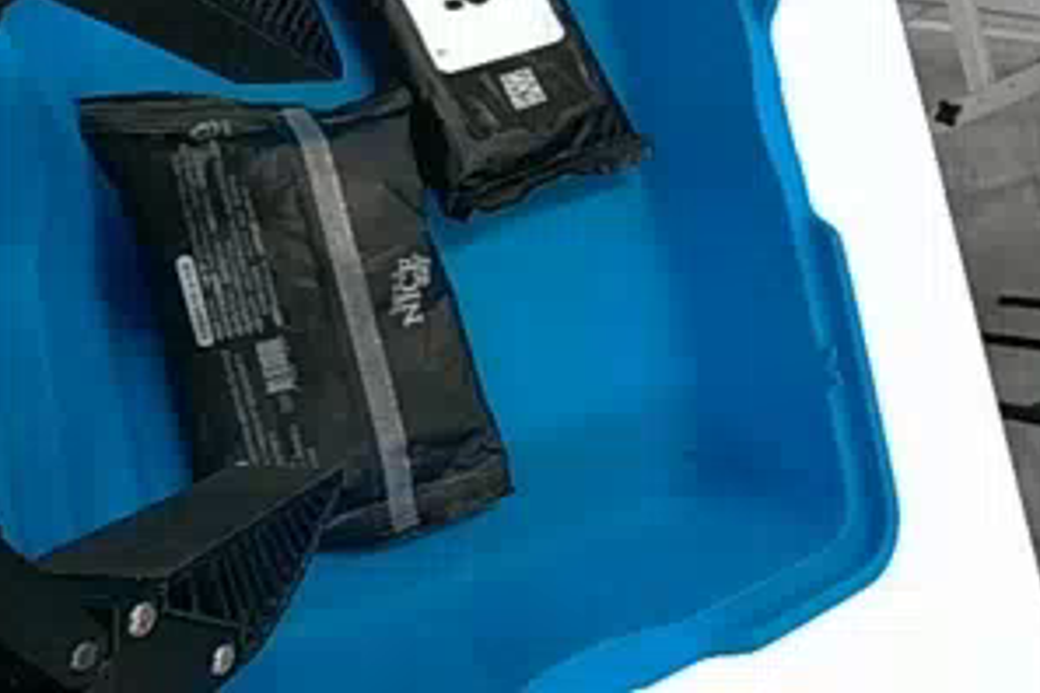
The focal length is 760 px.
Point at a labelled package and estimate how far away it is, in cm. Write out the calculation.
Position in the image: (271, 194)
Endpoints: (244, 106), (363, 545)
Apparent size = √((363 - 244)² + (545 - 106)²) = 455 px
Physical size ≈ 13.4 cm
Distance = focal length × physical size / apparent size = 760 × 13.4 / 455 = 22.4 cm
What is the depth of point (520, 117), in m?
0.265
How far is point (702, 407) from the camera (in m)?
0.306
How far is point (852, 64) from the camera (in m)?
0.414
